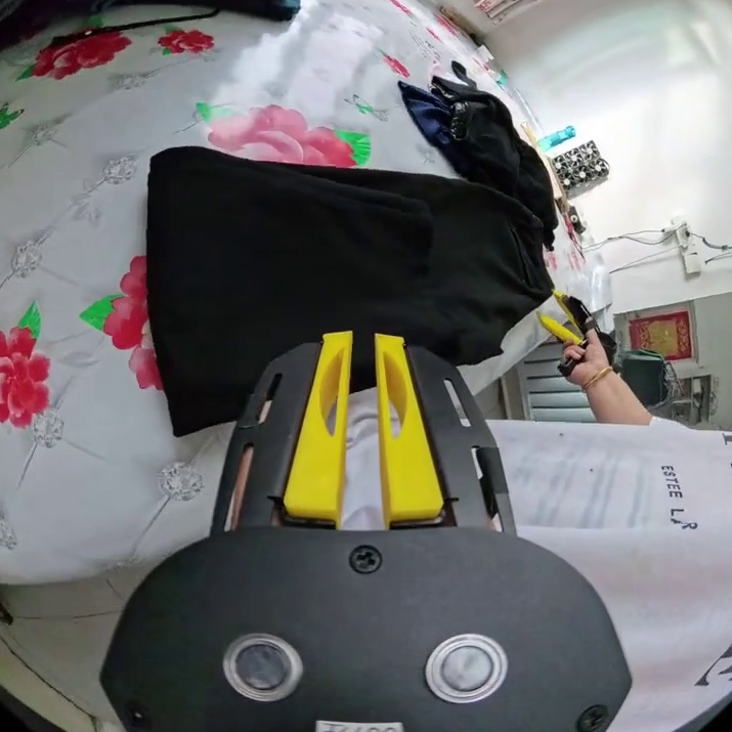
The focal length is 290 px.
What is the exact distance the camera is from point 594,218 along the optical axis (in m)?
1.549

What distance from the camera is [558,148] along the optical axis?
143.3 cm

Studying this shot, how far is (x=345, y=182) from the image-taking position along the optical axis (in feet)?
1.171

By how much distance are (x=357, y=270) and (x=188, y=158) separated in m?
0.248

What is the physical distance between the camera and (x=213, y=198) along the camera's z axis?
0.248m

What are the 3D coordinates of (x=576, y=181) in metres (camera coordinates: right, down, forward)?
(1.540, -1.291, 1.468)

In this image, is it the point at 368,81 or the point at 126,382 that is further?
the point at 368,81

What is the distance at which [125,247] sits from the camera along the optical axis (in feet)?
0.741

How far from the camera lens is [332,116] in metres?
0.394

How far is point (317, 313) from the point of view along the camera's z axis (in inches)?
12.96

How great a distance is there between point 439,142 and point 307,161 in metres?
0.425

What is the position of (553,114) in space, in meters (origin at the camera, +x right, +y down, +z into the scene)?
(1.495, -1.941, 1.408)

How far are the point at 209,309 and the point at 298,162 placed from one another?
26.7cm

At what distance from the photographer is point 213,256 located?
257 millimetres

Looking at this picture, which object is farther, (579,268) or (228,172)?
(579,268)

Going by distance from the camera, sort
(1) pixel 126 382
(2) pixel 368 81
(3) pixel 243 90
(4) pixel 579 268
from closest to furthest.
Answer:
(1) pixel 126 382 → (3) pixel 243 90 → (2) pixel 368 81 → (4) pixel 579 268

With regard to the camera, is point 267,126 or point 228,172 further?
point 267,126

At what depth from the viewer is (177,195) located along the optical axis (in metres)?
0.227

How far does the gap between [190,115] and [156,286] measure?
0.868 ft

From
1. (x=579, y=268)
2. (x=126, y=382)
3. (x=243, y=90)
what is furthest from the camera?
(x=579, y=268)

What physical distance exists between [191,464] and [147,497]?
0.060m

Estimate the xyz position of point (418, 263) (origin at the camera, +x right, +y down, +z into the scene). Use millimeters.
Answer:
(81, -157, 423)

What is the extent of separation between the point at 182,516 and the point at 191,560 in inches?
10.74
